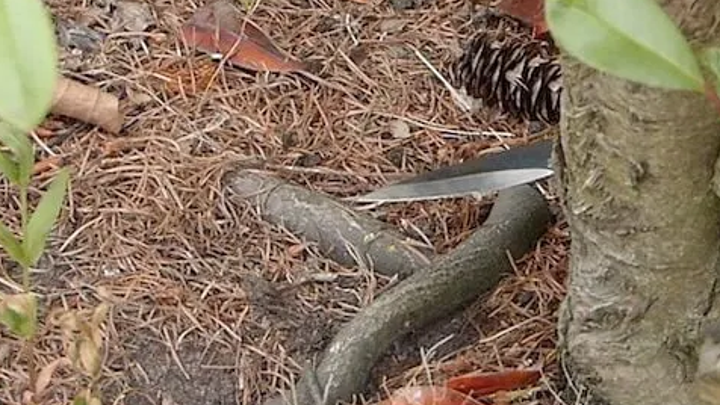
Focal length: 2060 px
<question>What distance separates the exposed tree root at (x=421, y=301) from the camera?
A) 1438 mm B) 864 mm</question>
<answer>B) 864 mm</answer>
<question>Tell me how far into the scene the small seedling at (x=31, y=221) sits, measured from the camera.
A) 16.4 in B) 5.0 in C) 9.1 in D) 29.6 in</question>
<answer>D) 29.6 in</answer>
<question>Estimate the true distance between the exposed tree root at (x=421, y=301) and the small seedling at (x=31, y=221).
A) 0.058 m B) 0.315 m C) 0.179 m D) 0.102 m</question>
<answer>C) 0.179 m</answer>
